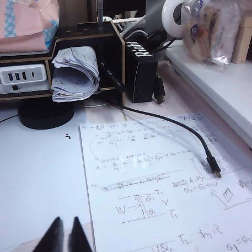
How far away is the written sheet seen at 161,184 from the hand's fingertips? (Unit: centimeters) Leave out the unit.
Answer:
22.9
